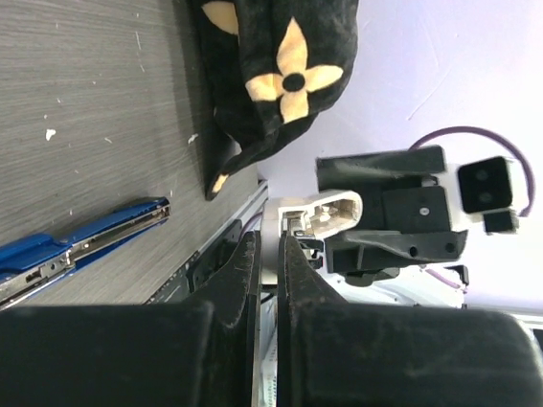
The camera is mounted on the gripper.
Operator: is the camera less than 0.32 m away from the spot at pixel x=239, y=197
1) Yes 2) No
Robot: 2
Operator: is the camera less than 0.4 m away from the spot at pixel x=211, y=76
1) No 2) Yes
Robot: 1
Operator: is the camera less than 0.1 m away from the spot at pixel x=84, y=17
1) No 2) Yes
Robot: 1
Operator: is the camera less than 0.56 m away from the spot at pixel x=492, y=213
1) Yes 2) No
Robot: 1
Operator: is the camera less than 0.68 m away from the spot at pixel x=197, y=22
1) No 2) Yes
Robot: 2
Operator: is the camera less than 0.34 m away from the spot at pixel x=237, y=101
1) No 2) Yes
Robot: 1
